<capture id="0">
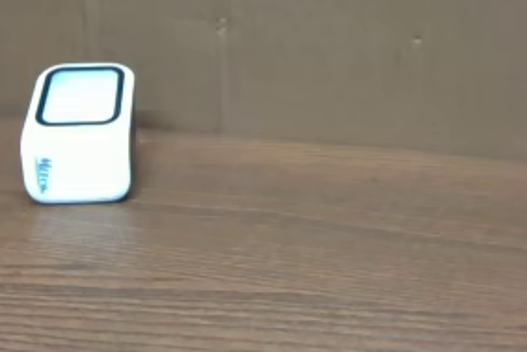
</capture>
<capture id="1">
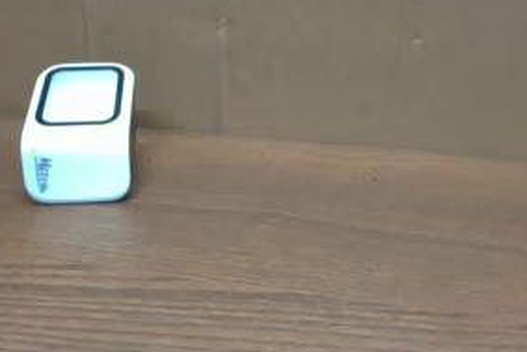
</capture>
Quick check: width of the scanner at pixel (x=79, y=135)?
The scanner at pixel (x=79, y=135): about 9.4cm.
